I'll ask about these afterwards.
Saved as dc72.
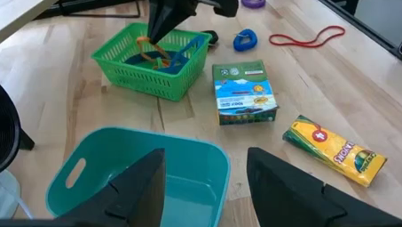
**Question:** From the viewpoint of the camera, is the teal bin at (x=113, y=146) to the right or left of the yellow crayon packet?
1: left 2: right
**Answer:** 1

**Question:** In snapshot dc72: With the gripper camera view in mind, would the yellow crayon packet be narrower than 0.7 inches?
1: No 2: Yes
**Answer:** 1

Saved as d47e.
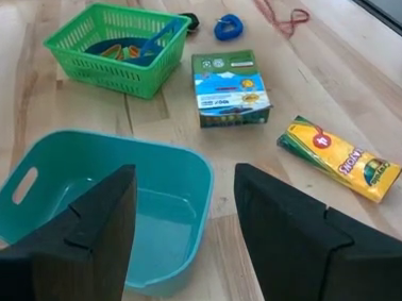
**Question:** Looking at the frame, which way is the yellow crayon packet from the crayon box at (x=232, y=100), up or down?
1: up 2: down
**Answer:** 2

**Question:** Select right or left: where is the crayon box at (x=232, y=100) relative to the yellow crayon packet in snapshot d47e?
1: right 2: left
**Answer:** 2

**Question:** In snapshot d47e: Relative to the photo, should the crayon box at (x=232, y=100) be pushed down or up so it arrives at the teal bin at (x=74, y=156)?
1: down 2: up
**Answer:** 1

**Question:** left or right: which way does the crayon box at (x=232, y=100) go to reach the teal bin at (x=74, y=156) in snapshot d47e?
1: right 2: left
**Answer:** 2

